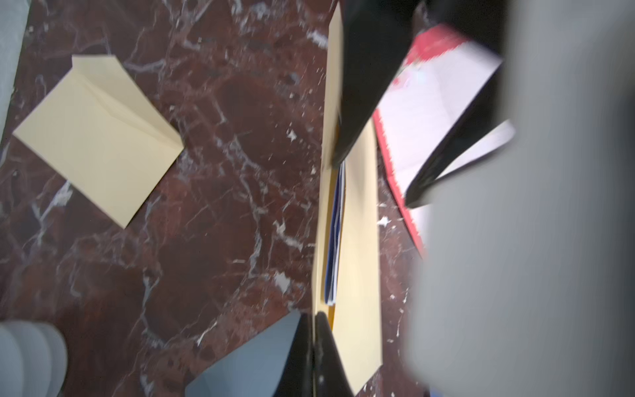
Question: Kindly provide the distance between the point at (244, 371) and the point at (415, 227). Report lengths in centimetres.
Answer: 21.9

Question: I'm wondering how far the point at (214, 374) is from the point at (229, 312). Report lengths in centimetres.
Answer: 5.4

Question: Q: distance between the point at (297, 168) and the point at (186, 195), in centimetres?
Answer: 13.5

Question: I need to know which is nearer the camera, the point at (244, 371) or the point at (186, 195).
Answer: point at (244, 371)

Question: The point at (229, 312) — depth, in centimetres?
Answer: 23.2

